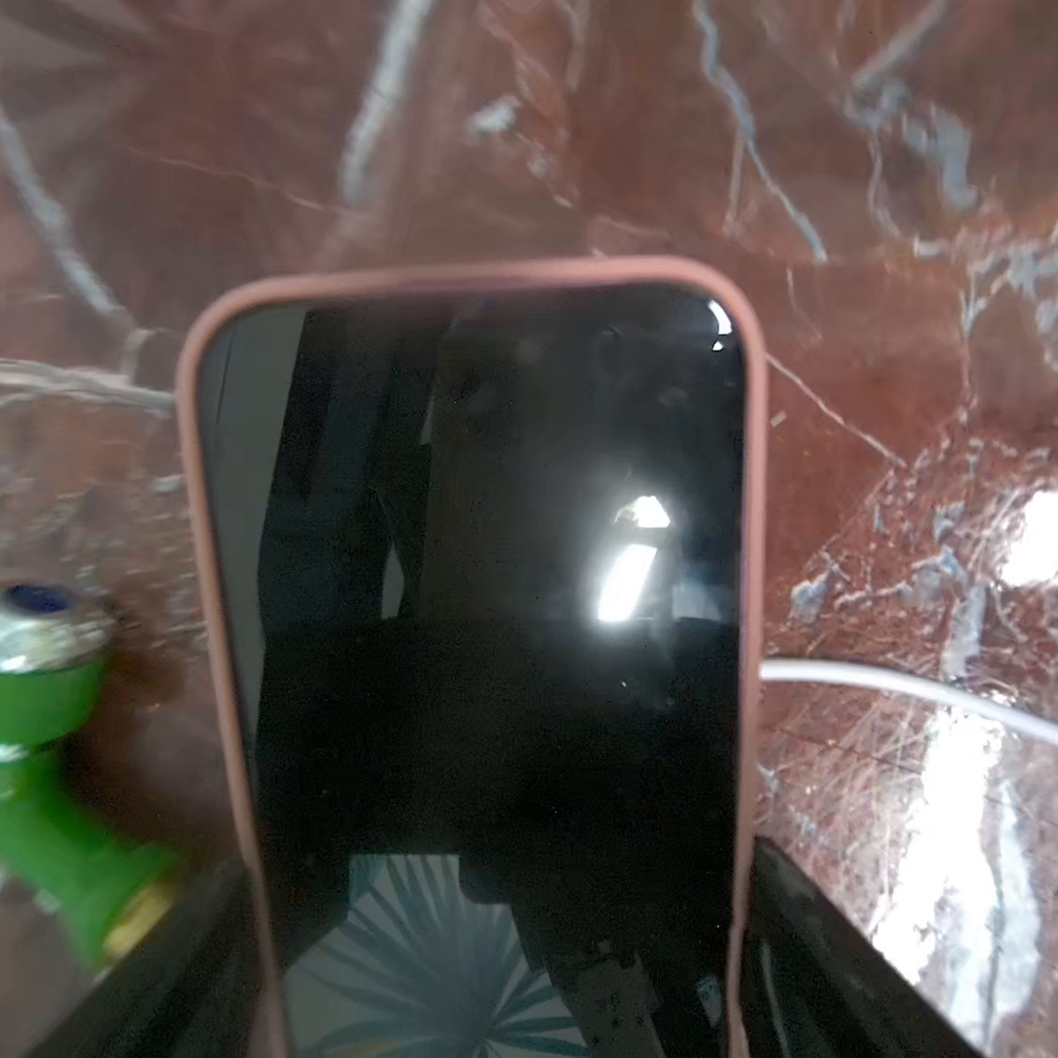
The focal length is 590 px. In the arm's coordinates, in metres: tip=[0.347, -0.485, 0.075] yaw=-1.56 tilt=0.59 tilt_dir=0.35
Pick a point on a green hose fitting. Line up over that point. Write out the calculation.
Green hose fitting: at (18, 641)
Where the gripper would land: (496, 860)
Gap right in the picture ≈ -0.130 m
Gap up in the picture ≈ 0.029 m
Picture right, in the arm's axes = (cos(yaw), sin(yaw)) = (cos(-1.56), sin(-1.56)) = (0.011, -1.000)
Picture up, in the arm's axes = (-sin(yaw), cos(yaw)) = (1.000, 0.011)
Move = gap right · picture right + gap up · picture up = -0.130 · (0.011, -1.000) + 0.029 · (1.000, 0.011) = (0.028, 0.130) m
Target = tip + move = (0.347, -0.485) + (0.028, 0.130) = (0.375, -0.355) m
Length of the move = √(0.028² + 0.130²) = 0.133 m
Lined up before moving (within 0.02 m)? 0.133 ≥ 0.02, so no
